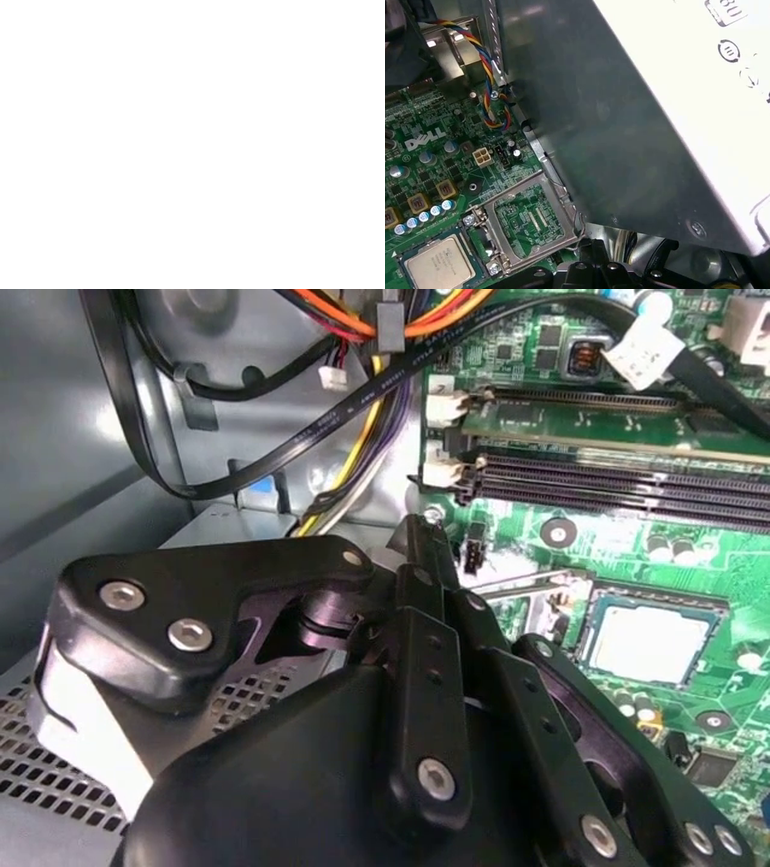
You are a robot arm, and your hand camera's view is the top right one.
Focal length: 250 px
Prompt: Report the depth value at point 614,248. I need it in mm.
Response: I'd say 181mm.

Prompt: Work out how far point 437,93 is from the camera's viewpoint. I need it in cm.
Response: Looks like 18.6cm.

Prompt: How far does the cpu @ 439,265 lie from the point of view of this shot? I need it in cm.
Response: It's about 15.3cm away.

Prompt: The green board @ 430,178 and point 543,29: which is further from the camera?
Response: The green board @ 430,178 is farther.

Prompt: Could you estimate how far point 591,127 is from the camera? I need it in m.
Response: That's 0.096m.

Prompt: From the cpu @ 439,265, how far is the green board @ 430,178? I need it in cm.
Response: ~5.7cm

